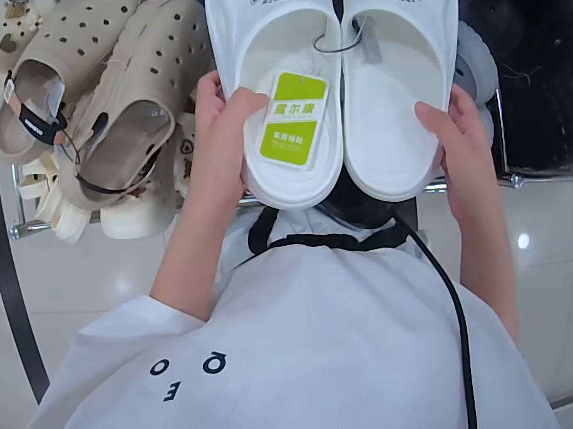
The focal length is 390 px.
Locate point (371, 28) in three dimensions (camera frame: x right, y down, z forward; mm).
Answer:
(80, -165, 309)

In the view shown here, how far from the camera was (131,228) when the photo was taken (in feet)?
1.483

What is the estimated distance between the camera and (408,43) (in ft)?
1.010

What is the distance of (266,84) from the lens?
312 mm

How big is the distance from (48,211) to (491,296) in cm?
53.3

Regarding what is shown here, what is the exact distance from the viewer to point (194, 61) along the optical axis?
1.387 ft

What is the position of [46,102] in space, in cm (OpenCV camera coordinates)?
(-29.3, -15.0, 40.1)

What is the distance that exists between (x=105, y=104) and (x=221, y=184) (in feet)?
0.663

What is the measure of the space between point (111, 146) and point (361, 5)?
0.321m

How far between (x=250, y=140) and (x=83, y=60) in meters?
0.245

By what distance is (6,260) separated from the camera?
56.11 inches

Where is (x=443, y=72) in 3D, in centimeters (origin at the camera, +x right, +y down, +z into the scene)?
(12.8, -11.3, 27.4)

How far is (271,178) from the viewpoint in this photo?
0.306m

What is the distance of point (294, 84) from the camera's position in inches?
12.08

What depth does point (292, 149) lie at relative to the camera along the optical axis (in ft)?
1.000

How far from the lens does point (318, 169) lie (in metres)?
0.311
